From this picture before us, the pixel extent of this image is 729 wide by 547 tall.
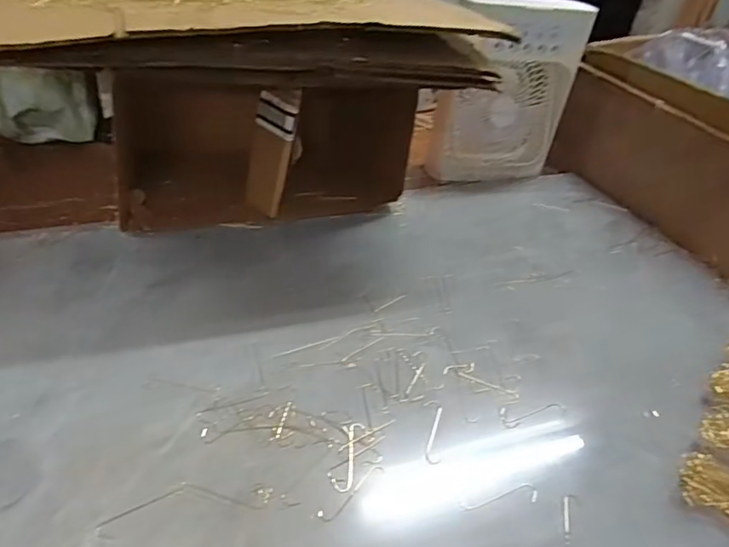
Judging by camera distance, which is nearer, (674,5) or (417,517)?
(417,517)

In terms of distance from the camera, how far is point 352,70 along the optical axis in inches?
20.05

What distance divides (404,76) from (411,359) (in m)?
0.270

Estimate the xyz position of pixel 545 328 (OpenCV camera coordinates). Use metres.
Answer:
(0.194, 0.060, 0.582)

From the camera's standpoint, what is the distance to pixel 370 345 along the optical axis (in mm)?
526

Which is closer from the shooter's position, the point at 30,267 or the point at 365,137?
the point at 30,267

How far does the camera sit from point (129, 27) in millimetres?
427

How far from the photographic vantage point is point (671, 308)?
66.3 centimetres

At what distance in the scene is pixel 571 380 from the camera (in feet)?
1.730

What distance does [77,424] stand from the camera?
40.9 centimetres

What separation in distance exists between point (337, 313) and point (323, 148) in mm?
408

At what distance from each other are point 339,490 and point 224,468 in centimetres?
8.8

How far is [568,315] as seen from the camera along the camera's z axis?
0.616 m

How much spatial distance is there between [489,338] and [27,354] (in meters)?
0.436

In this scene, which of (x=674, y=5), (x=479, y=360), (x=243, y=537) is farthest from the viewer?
(x=674, y=5)

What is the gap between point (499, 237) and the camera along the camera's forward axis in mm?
737

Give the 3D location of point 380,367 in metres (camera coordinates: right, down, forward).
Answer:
(0.015, 0.089, 0.501)

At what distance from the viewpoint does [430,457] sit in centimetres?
43.4

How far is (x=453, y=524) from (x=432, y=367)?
0.156 m

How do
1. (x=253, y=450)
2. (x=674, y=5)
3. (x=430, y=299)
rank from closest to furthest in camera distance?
(x=253, y=450) → (x=430, y=299) → (x=674, y=5)

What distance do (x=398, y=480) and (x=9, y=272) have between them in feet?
1.491

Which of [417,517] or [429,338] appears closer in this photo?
[417,517]

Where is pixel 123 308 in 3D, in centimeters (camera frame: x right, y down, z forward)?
(-24.1, 3.6, 52.6)
